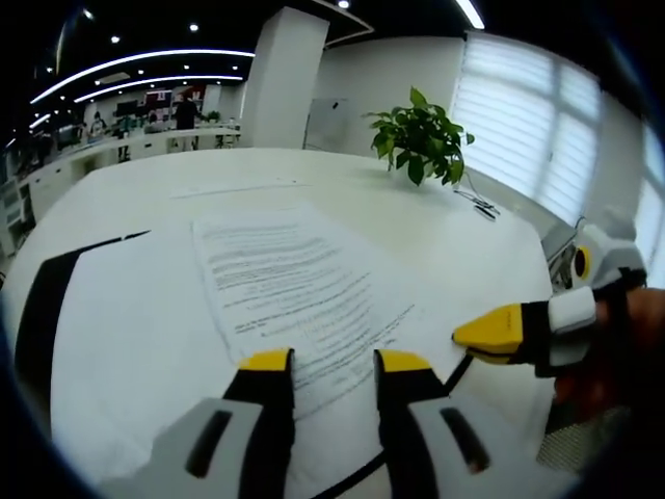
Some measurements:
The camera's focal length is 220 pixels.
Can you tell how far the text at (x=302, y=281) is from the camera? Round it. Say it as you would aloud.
Seven inches
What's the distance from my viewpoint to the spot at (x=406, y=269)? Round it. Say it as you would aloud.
Ten inches
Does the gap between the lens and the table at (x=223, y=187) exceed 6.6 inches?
Yes
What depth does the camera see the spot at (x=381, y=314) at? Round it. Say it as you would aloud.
Seven inches
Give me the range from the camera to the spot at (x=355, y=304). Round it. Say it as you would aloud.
Seven inches
